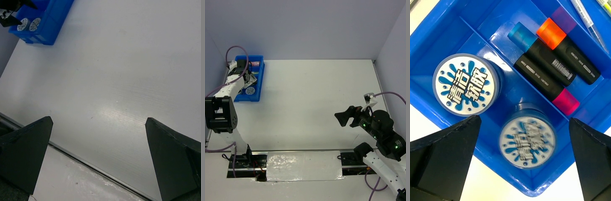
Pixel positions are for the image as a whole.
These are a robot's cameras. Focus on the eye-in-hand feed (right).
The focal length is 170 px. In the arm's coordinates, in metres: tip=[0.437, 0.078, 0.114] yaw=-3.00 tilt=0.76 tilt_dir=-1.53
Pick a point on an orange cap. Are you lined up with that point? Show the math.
Orange cap: at (552, 34)
Spot straight below the gripper: (522, 114)
Offset right in the image ≈ 0.041 m
Offset up in the image ≈ 0.096 m
Image right, in the arm's axes = (cos(yaw), sin(yaw)) = (cos(-3.00), sin(-3.00)) = (-0.990, -0.141)
Image up, in the arm's axes = (-sin(yaw), cos(yaw)) = (0.141, -0.990)
Move = offset right * image right + offset up * image up = 0.041 * (-0.990, -0.141) + 0.096 * (0.141, -0.990) = (-0.027, -0.101) m
Target = tip + move = (0.437, 0.078) + (-0.027, -0.101) = (0.410, -0.023) m
Length of the move = sqrt((-0.027)^2 + (-0.101)^2) = 0.105 m
Lined up (within 0.02 m)? 0.105 >= 0.02, so no
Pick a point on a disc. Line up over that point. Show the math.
Disc: at (527, 142)
Spot straight below the gripper: (522, 114)
Offset right in the image ≈ 0.006 m
Offset up in the image ≈ -0.031 m
Image right, in the arm's axes = (cos(yaw), sin(yaw)) = (cos(-3.00), sin(-3.00)) = (-0.990, -0.141)
Image up, in the arm's axes = (-sin(yaw), cos(yaw)) = (0.141, -0.990)
Move = offset right * image right + offset up * image up = 0.006 * (-0.990, -0.141) + (-0.031) * (0.141, -0.990) = (-0.010, 0.030) m
Target = tip + move = (0.437, 0.078) + (-0.010, 0.030) = (0.427, 0.108) m
Length of the move = sqrt((-0.010)^2 + 0.030^2) = 0.032 m
Lined up before the move (within 0.02 m)? 0.032 >= 0.02, so no
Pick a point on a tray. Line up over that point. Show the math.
Tray: at (438, 25)
Spot straight below the gripper: (522, 114)
Offset right in the image ≈ -0.077 m
Offset up in the image ≈ 0.085 m
Image right, in the arm's axes = (cos(yaw), sin(yaw)) = (cos(-3.00), sin(-3.00)) = (-0.990, -0.141)
Image up, in the arm's axes = (-sin(yaw), cos(yaw)) = (0.141, -0.990)
Move = offset right * image right + offset up * image up = -0.077 * (-0.990, -0.141) + 0.085 * (0.141, -0.990) = (0.088, -0.073) m
Target = tip + move = (0.437, 0.078) + (0.088, -0.073) = (0.525, 0.005) m
Length of the move = sqrt(0.088^2 + (-0.073)^2) = 0.114 m
Lined up before the move (within 0.02 m)? 0.114 >= 0.02, so no
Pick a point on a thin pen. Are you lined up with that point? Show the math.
Thin pen: at (590, 27)
Spot straight below the gripper: (522, 114)
Offset right in the image ≈ 0.096 m
Offset up in the image ≈ 0.108 m
Image right, in the arm's axes = (cos(yaw), sin(yaw)) = (cos(-3.00), sin(-3.00)) = (-0.990, -0.141)
Image up, in the arm's axes = (-sin(yaw), cos(yaw)) = (0.141, -0.990)
Move = offset right * image right + offset up * image up = 0.096 * (-0.990, -0.141) + 0.108 * (0.141, -0.990) = (-0.080, -0.120) m
Target = tip + move = (0.437, 0.078) + (-0.080, -0.120) = (0.357, -0.042) m
Length of the move = sqrt((-0.080)^2 + (-0.120)^2) = 0.144 m
Lined up (within 0.02 m)? 0.144 >= 0.02, so no
